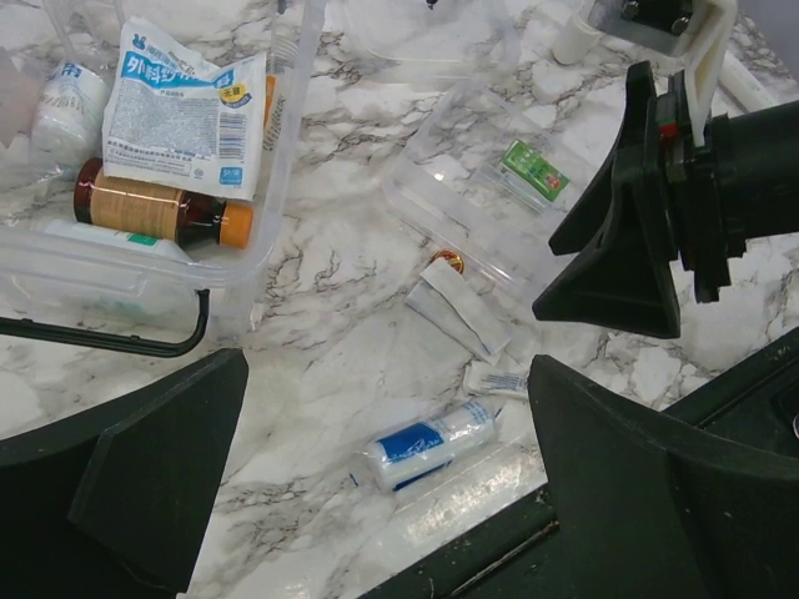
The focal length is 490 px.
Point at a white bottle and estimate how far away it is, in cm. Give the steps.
Position in the image: (63, 112)
Edges: (58, 162), (84, 67)
Size in the image = √((84 - 58)² + (162 - 67)²) = 98 px
Actual size ≈ 6.0 cm
Distance from the camera = focal length · actual size / size in the image = 490 · 6.0 / 98 = 30.0 cm
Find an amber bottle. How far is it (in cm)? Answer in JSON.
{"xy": [156, 210], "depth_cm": 29.2}
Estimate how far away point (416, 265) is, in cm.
38.3
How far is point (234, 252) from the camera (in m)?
0.33
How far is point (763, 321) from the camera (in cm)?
47.4
